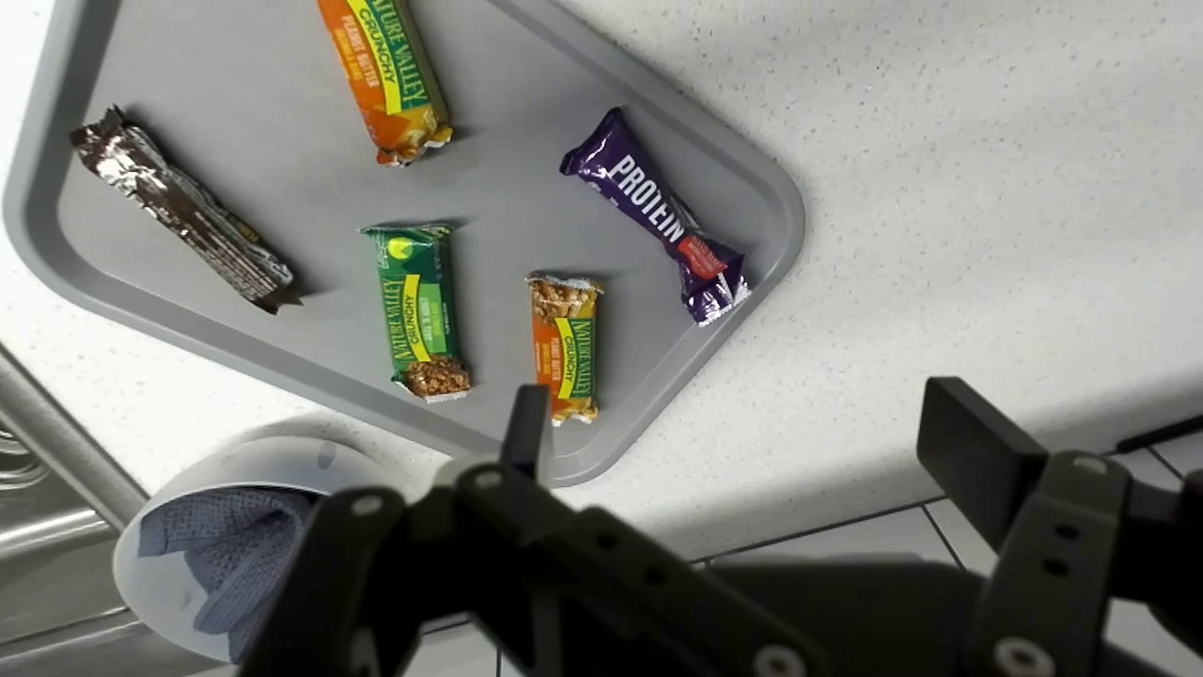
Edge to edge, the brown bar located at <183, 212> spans 3 centimeters.
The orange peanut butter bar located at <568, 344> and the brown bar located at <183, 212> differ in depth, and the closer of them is the brown bar.
